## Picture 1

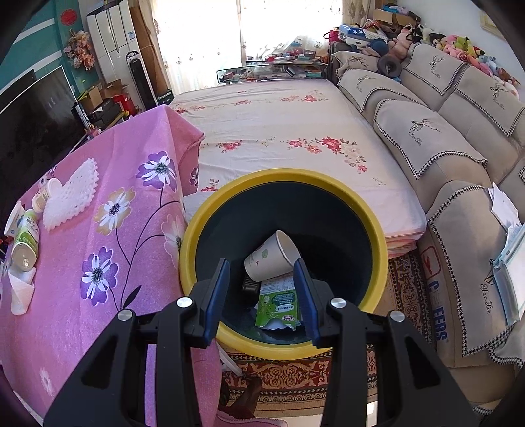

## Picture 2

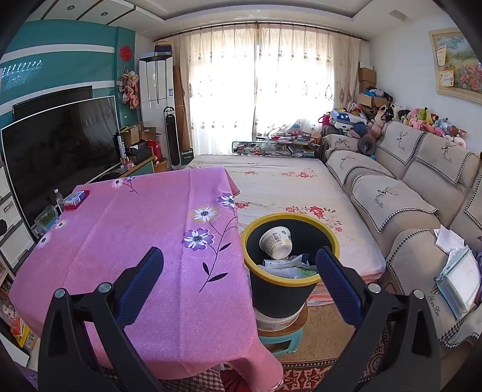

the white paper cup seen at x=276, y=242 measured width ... 9 cm
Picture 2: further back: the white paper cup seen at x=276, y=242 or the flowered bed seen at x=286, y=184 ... the flowered bed
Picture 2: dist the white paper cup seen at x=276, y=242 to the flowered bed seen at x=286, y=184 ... 136 cm
